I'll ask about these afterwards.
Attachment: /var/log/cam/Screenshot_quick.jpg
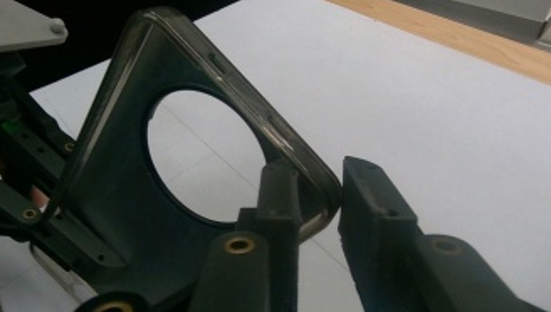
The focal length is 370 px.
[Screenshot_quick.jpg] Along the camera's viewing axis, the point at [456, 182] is 299 mm out.
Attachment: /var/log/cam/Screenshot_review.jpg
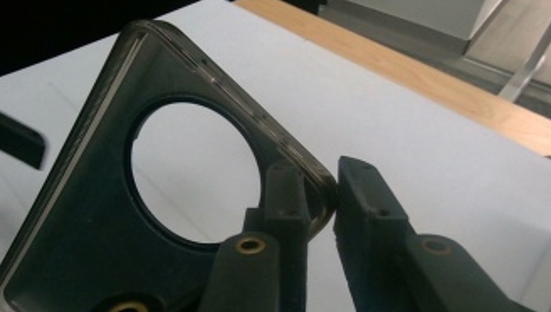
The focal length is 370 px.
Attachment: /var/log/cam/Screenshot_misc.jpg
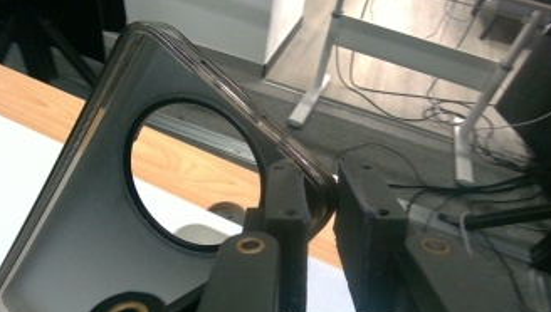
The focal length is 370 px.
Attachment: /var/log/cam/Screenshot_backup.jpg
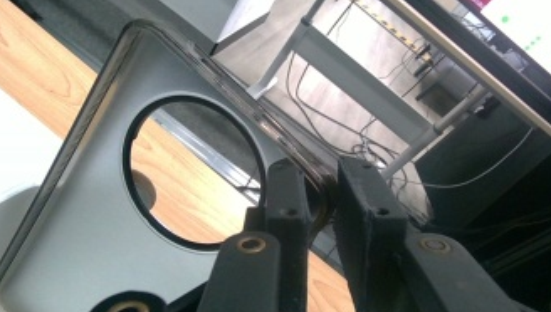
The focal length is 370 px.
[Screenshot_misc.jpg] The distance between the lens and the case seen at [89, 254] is 135 mm.
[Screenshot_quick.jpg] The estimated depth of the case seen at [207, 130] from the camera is 375 mm.
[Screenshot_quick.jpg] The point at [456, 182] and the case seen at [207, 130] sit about 237 mm from each other.
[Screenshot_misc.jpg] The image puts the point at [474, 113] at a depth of 1649 mm.
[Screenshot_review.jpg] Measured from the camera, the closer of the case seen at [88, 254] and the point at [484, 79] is the case seen at [88, 254].
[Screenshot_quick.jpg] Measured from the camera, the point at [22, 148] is 180 mm away.
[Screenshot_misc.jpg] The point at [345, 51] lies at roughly 2195 mm from the camera.
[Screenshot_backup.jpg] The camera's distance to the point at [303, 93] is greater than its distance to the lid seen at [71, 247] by 1853 mm.
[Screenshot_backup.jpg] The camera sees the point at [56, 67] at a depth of 350 mm.
